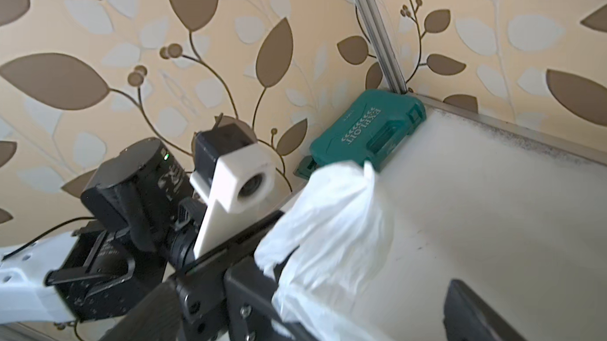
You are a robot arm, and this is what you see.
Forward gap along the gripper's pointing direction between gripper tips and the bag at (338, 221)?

Approx. 0.060 m.

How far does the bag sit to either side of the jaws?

Estimate: 0.017 m to the right.

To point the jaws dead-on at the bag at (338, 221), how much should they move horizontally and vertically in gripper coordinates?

Shift 0.017 m to the right and 0.024 m down.

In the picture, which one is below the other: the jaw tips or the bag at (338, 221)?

In the picture, the jaw tips are below the bag at (338, 221).

